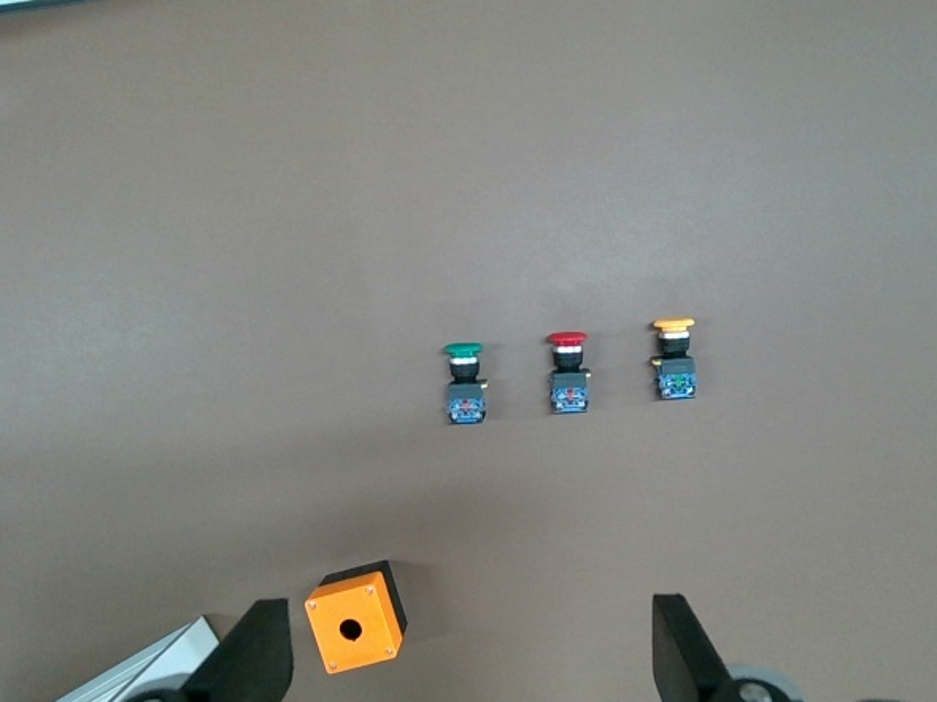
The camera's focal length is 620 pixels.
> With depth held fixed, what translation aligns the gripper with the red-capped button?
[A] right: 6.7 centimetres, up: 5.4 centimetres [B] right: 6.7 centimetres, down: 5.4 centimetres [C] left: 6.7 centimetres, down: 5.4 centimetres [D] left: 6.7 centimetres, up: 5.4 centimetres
[A]
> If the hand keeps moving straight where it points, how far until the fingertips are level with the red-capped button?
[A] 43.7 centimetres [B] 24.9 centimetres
[A]
